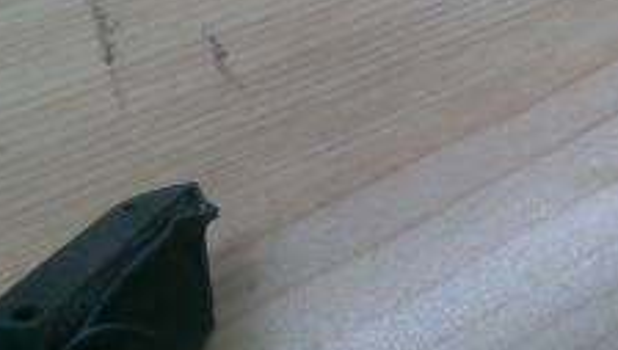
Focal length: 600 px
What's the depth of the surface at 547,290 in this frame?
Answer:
From where the picture was taken, the surface at 547,290 is about 9.6 centimeters away.
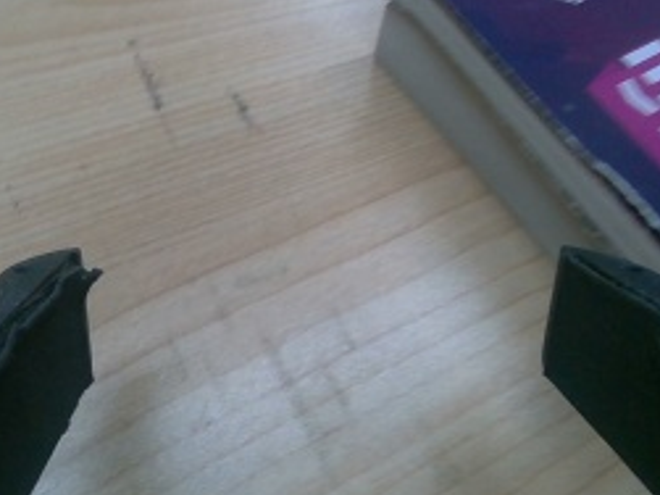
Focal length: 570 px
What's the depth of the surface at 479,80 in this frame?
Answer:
From where the picture was taken, the surface at 479,80 is about 13.5 centimeters away.
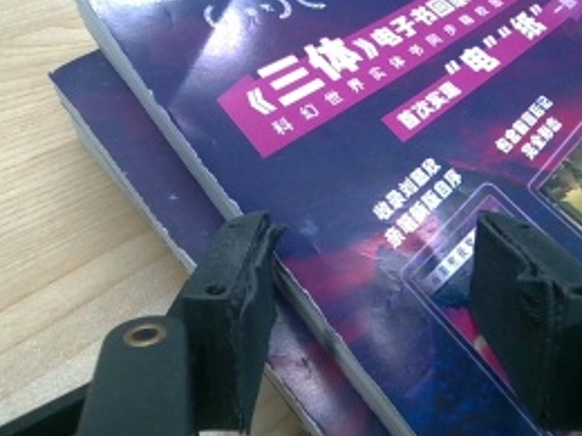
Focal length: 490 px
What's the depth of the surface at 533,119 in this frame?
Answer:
From where the picture was taken, the surface at 533,119 is about 13.9 centimeters away.
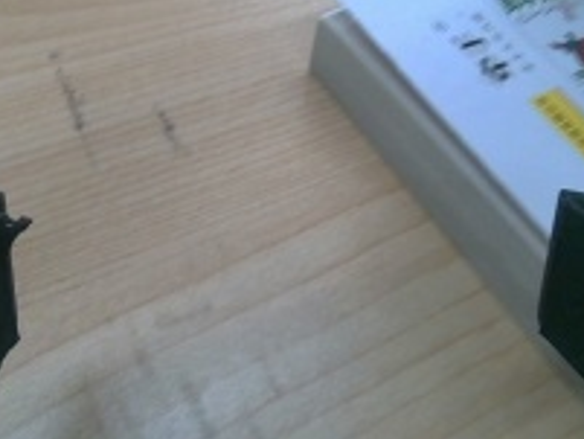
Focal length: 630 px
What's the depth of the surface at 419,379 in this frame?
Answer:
From where the picture was taken, the surface at 419,379 is about 13.7 centimeters away.
